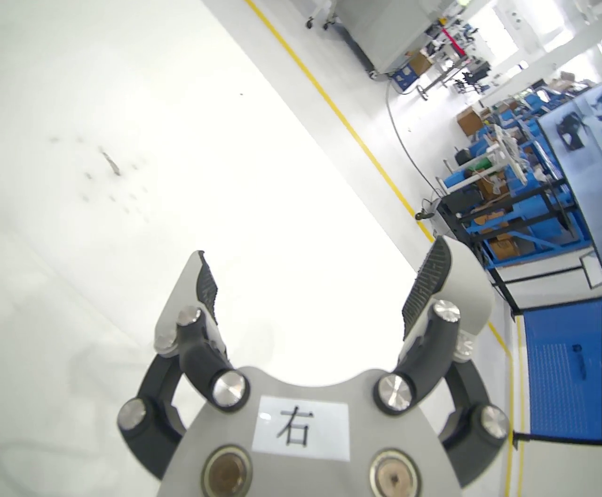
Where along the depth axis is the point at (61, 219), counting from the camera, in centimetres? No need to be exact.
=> Approximately 19 centimetres.
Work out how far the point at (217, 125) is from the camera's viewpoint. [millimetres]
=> It's roughly 310 millimetres from the lens.
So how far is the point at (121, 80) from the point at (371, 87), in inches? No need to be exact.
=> I get 117 inches.
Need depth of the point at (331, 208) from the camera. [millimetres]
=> About 391 millimetres from the camera.
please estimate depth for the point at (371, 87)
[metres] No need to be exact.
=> 2.56 metres or so.
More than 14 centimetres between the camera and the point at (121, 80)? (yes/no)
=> yes
